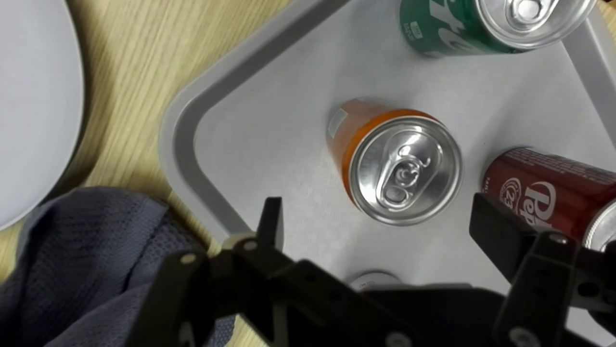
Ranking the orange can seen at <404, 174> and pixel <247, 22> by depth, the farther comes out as pixel <247, 22>.
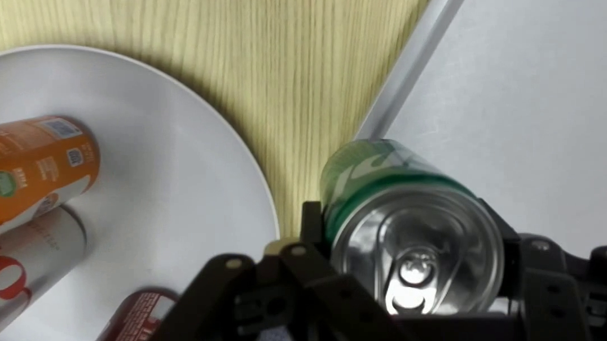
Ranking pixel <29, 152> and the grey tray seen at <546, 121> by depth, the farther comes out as the grey tray seen at <546, 121>.
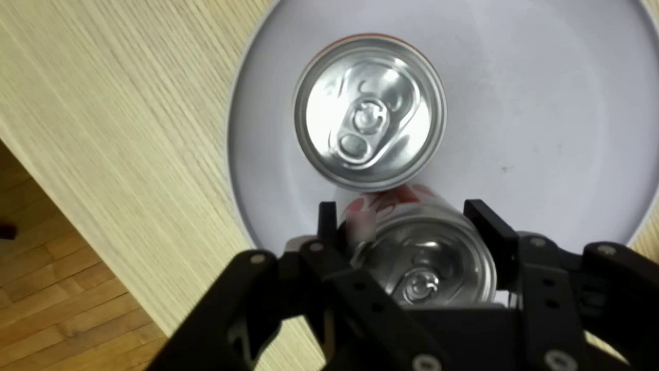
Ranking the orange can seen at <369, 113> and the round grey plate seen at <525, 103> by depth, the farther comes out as the round grey plate.
